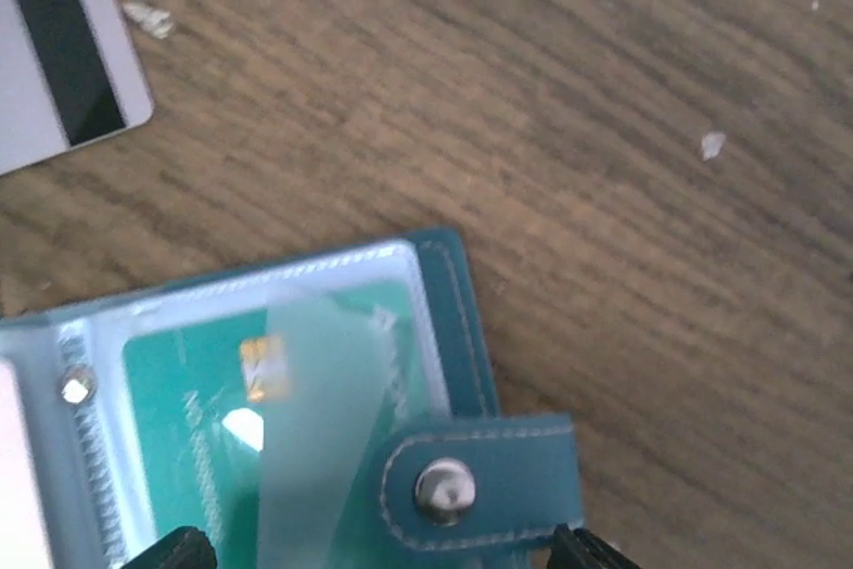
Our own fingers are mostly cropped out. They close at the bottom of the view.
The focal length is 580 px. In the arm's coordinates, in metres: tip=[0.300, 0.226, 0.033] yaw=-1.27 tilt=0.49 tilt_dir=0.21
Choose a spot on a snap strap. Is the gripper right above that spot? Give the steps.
Snap strap: pixel (474, 481)
Where the gripper would land: (383, 564)
Error right in the image ≈ 0.014 m
Error up in the image ≈ 0.015 m
Image right, in the arm's axes = (cos(yaw), sin(yaw)) = (cos(-1.27), sin(-1.27)) = (0.296, -0.955)
Image up, in the arm's axes = (-sin(yaw), cos(yaw)) = (0.955, 0.296)
Move = error right × image right + error up × image up = 0.014 × (0.296, -0.955) + 0.015 × (0.955, 0.296) = (0.018, -0.009) m
Target = tip + move = (0.300, 0.226) + (0.018, -0.009) = (0.318, 0.217) m
Length of the move = √(0.018² + (-0.009)²) = 0.02012 m
Lined up (within 0.02 m)? 0.02012 ≥ 0.02, so no
